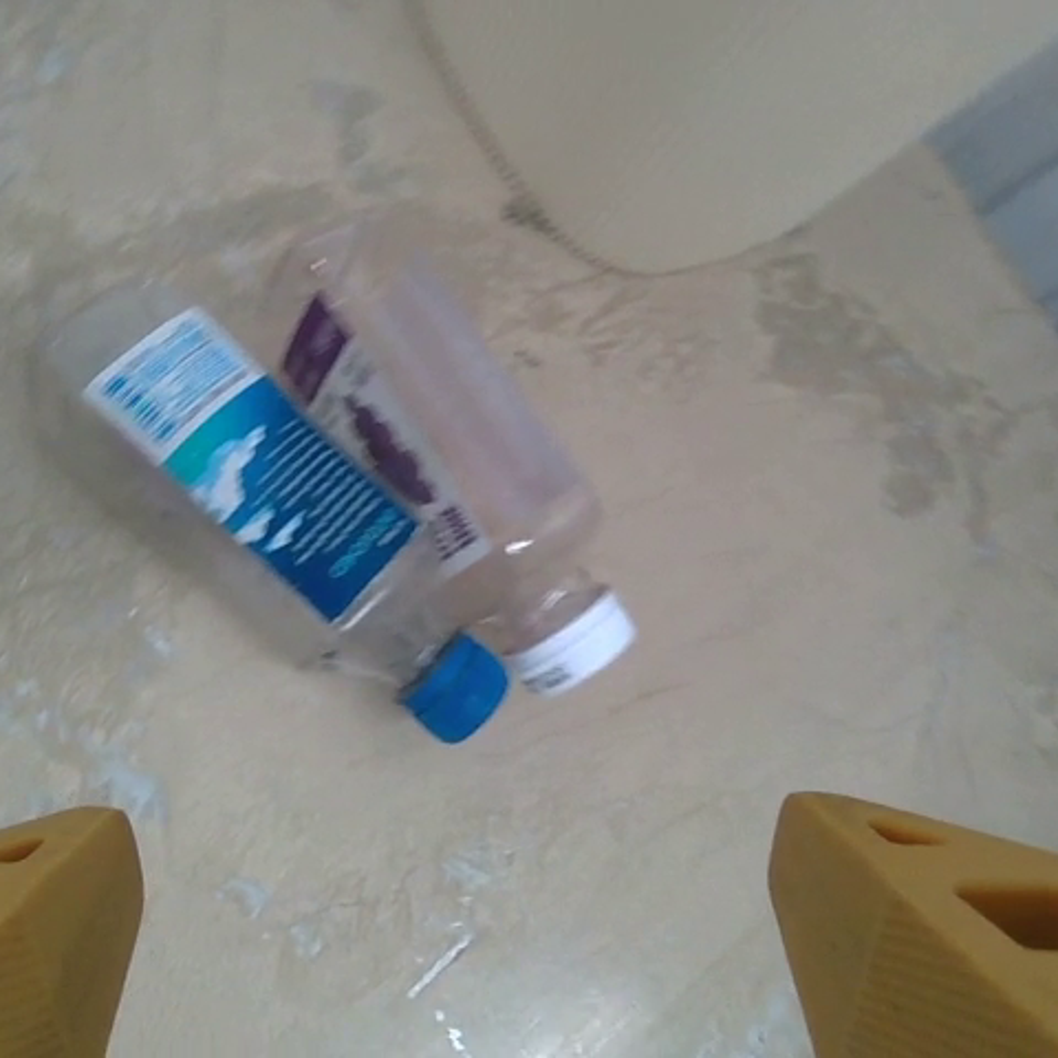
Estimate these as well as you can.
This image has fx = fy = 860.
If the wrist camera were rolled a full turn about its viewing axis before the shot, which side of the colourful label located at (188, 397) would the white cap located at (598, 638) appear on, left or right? right
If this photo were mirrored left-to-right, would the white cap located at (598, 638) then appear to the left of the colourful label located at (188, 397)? yes
